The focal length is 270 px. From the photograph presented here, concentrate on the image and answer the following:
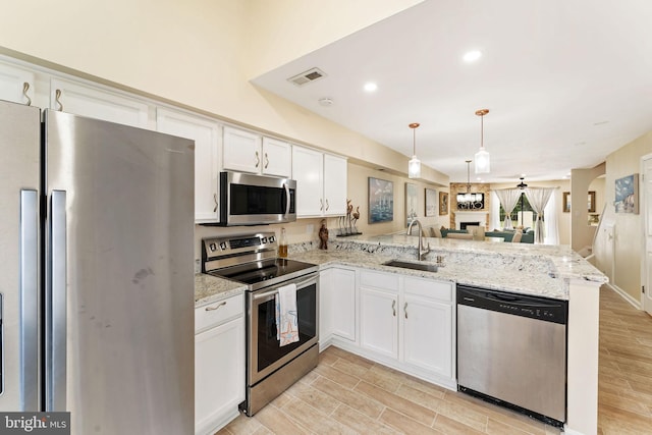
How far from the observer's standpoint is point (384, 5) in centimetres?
147

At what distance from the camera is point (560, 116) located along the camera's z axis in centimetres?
293

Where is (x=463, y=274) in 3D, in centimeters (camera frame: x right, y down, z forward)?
(112, 47, 219)

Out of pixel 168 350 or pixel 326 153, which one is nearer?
pixel 168 350

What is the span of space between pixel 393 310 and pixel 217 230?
5.60ft

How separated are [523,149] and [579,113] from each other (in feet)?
5.84

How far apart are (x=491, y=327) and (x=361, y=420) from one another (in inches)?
44.0

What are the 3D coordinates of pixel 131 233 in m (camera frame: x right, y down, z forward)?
(-0.82, 0.07, 1.13)

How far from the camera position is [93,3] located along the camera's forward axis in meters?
1.41

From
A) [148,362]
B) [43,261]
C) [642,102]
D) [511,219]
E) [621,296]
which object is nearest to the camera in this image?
[43,261]

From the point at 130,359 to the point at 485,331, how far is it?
7.03 feet

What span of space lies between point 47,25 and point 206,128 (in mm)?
875

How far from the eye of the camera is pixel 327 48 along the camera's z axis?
175cm

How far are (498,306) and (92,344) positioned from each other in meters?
2.28

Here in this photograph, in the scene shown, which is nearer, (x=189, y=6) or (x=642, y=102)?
(x=189, y=6)

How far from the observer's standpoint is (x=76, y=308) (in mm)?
989

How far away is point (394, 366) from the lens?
2.38m

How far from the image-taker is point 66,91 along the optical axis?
1.40 metres

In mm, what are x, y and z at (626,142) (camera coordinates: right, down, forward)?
(4586, -1152, 4078)

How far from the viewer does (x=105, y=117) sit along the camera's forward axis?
4.97 feet

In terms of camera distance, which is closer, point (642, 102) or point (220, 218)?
point (220, 218)

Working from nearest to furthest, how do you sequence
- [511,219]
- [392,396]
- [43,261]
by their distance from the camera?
[43,261]
[392,396]
[511,219]

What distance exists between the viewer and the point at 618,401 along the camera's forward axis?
77.8 inches
